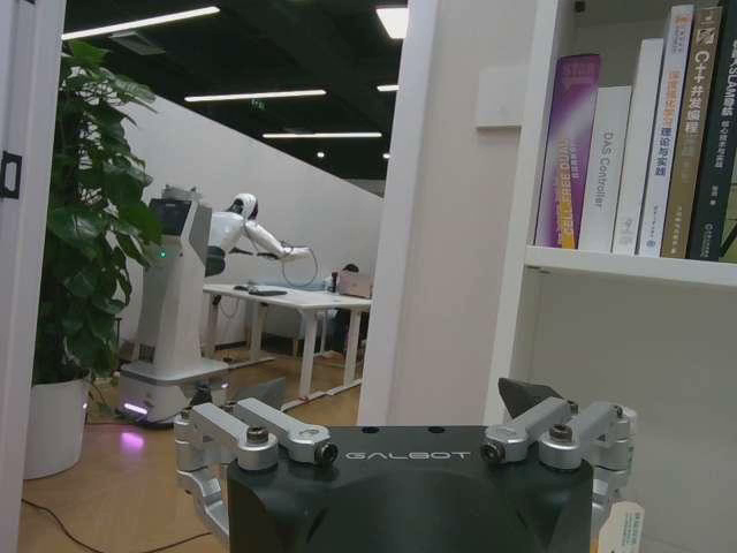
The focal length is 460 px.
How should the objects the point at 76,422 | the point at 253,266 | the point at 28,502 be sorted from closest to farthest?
1. the point at 28,502
2. the point at 76,422
3. the point at 253,266

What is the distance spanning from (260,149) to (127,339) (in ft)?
6.881

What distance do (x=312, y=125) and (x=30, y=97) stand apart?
547.3 cm

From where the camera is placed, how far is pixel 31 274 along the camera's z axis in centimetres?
130.0

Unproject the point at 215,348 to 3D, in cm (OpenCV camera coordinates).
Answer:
(-135.5, 59.7, 405.2)

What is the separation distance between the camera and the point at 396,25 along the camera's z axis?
4484mm

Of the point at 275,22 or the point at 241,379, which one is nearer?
the point at 241,379

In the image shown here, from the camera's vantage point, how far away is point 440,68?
71.4 cm

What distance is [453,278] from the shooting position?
0.703m

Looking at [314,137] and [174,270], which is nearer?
[174,270]

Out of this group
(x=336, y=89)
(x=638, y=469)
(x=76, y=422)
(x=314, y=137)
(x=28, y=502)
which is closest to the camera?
(x=638, y=469)

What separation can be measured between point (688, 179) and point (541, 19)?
7.94 inches

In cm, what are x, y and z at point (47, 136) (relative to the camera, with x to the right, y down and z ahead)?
(-91.1, -41.3, 129.1)

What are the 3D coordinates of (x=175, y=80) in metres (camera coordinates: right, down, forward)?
(-2.796, -2.935, 6.596)

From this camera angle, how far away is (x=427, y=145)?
72.1 centimetres

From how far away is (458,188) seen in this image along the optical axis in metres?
0.700

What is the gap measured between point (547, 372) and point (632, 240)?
26.4 cm

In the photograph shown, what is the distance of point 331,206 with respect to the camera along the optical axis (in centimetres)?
526.5

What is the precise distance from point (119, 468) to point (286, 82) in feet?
17.805

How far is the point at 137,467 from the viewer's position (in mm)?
2048

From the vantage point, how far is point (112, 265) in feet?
6.595

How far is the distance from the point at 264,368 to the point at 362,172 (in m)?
3.435

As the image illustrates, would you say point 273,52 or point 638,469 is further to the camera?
point 273,52
